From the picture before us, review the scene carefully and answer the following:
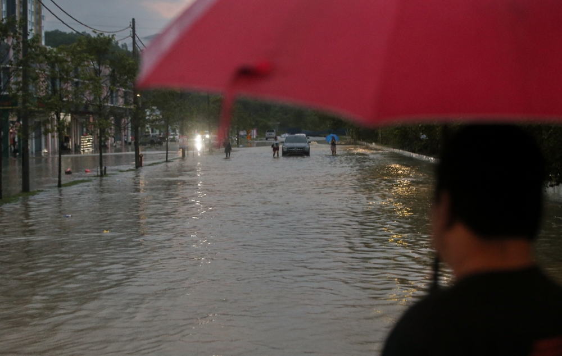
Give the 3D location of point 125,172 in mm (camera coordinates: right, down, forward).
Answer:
(-6499, -223, 33656)

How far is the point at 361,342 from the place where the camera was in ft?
21.8

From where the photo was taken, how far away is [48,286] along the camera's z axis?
9.18 meters

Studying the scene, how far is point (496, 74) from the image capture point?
2.09 meters

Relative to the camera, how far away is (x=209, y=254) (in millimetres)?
11266

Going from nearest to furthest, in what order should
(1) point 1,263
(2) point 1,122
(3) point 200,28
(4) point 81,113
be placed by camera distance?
(3) point 200,28
(1) point 1,263
(2) point 1,122
(4) point 81,113

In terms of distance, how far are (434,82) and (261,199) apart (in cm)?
1795

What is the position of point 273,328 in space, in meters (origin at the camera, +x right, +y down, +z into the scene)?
(-0.07, 1.32, 7.06)

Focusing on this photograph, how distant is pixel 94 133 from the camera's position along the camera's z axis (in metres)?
29.5

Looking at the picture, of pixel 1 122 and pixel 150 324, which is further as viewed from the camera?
pixel 1 122

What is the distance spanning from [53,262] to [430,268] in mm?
4984

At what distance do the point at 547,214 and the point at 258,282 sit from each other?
30.1ft

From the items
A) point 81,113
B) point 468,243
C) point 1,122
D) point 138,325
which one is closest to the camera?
point 468,243

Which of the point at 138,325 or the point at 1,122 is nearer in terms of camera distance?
the point at 138,325

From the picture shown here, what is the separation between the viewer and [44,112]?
23.5m

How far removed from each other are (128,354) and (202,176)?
23.8 m

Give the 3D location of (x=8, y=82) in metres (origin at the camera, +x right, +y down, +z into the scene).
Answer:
(-7.25, -2.55, 21.38)

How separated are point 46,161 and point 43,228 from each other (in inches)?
1248

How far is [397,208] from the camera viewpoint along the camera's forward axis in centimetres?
1797

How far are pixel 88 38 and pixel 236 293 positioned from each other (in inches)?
1069

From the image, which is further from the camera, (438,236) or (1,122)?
(1,122)

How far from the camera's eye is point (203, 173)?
3195 cm

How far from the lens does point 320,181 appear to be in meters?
26.5
